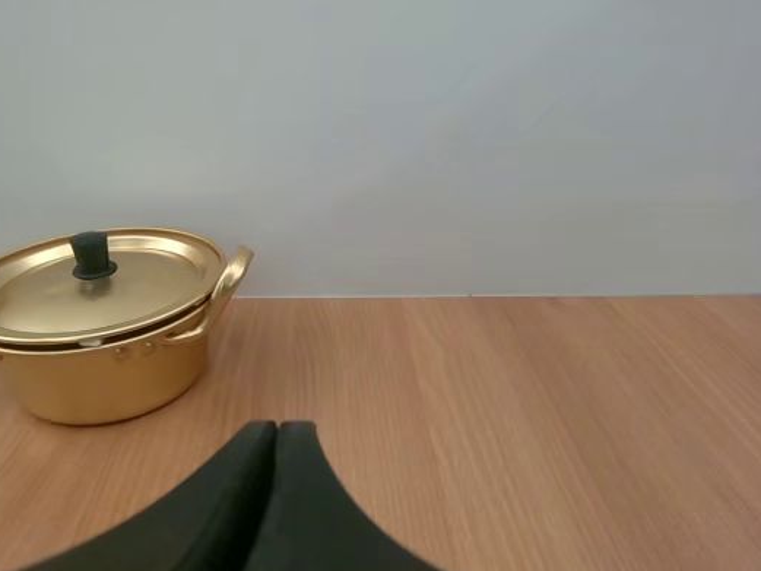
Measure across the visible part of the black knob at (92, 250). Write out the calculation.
True span ≈ 3.1 cm
Edge pixels: (91, 231), (95, 279)
Span in pixels = √((95 - 91)² + (279 - 231)²) = 48 px
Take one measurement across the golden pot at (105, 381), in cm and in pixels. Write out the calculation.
True span ≈ 11.9 cm
Edge pixels: (85, 233), (101, 424)
Span in pixels = √((101 - 85)² + (424 - 233)²) = 192 px
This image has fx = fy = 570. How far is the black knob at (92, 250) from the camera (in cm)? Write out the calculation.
Depth = focal length · true span / span in pixels = 570 · 3.1 / 48 = 36.8 cm
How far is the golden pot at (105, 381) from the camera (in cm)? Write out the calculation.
Depth = focal length · true span / span in pixels = 570 · 11.9 / 192 = 35.3 cm
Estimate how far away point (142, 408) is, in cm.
35.0
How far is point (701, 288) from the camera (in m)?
0.52
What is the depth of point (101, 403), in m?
0.33
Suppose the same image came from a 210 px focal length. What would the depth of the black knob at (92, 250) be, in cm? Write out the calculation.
Depth = focal length · true span / span in pixels = 210 · 3.1 / 48 = 13.6 cm
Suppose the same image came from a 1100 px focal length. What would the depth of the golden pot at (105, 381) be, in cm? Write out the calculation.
Depth = focal length · true span / span in pixels = 1100 · 11.9 / 192 = 68.2 cm
